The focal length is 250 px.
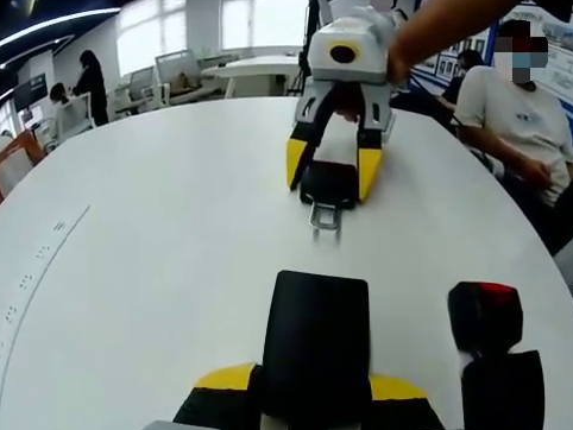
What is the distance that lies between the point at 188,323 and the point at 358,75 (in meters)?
0.261

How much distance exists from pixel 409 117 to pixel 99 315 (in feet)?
2.096

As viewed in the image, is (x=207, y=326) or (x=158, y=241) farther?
(x=158, y=241)

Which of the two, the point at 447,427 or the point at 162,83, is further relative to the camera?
the point at 162,83

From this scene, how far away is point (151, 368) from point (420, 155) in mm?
400

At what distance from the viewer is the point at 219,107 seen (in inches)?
20.69

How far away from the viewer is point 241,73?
1.675m

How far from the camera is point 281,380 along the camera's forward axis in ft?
0.291

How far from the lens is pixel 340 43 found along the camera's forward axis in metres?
0.199

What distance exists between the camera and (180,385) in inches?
4.18

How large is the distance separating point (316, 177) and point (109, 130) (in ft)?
2.055

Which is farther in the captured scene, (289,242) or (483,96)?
(483,96)

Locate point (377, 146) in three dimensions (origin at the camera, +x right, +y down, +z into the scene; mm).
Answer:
(82, -65, 217)

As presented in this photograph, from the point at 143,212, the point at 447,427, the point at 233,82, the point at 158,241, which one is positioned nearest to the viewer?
the point at 447,427

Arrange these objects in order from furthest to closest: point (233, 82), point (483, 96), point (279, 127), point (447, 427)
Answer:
point (233, 82) > point (483, 96) > point (279, 127) > point (447, 427)

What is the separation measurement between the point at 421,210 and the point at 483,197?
0.126 meters

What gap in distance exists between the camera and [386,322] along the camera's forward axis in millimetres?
136

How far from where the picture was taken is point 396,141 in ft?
1.199

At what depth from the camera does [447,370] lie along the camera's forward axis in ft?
0.347

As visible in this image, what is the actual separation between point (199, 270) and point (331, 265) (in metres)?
0.094

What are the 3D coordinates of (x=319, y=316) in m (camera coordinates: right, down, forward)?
(0.015, 0.047, 0.109)

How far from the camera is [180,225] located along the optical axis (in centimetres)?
21.0

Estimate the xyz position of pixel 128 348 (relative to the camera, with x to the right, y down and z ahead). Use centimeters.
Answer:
(-10.3, 7.8, 12.1)
